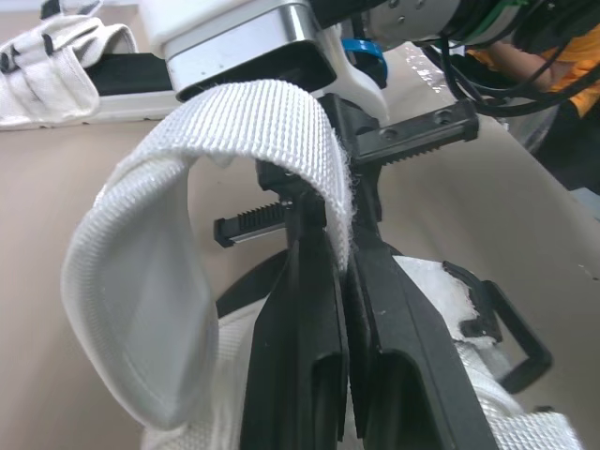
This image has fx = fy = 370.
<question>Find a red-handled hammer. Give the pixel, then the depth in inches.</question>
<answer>This image doesn't seem to have a red-handled hammer in it.</answer>
